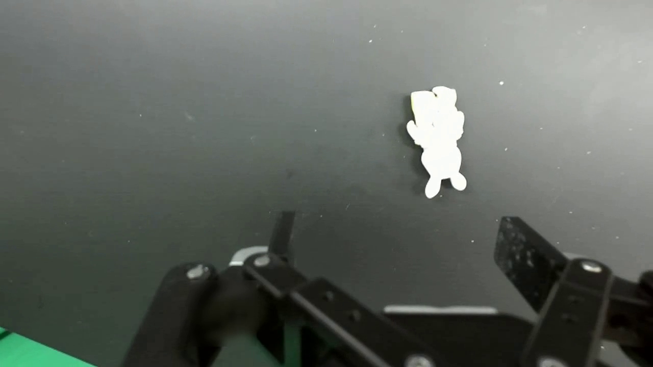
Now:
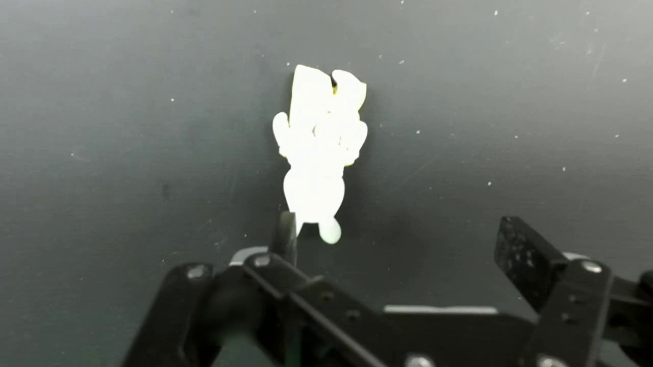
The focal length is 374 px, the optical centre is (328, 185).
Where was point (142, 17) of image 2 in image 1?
[319, 85]
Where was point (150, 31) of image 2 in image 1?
[320, 93]
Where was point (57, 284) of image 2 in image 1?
[207, 202]
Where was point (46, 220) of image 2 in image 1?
[220, 166]
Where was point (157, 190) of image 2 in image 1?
[285, 173]
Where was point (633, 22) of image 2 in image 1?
[585, 181]
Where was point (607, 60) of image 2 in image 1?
[564, 197]
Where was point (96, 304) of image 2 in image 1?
[222, 222]
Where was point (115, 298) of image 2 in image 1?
[233, 223]
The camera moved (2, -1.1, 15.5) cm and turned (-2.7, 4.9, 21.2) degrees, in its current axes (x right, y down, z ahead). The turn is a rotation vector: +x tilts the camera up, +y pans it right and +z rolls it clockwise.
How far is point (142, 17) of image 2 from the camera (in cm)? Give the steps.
In image 1: (319, 85)
Lens distortion: small
With the camera's turn undone = (319, 85) rotated by (2.7, -4.9, -21.2) degrees = (247, 81)
Shift in x = 247 - 142 = 105 px
Pixels from centre = 247 - 328 = -81 px
Depth = (focal length · move right - pixels from centre · move ahead) / shift = (374 · 2 - (-81) · 15.5) / 105 = (748 - (-1255.5)) / 105 = 2003.5 / 105 = 19.1 cm
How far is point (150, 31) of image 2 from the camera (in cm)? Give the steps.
In image 1: (320, 93)
Lens distortion: small
With the camera's turn undone = (320, 93) rotated by (2.7, -4.9, -21.2) degrees = (251, 89)
Shift in x = 251 - 150 = 101 px
Pixels from centre = 251 - 328 = -77 px
Depth = (focal length · move right - pixels from centre · move ahead) / shift = (374 · 2 - (-77) · 15.5) / 101 = (748 - (-1193.5)) / 101 = 1941.5 / 101 = 19.2 cm
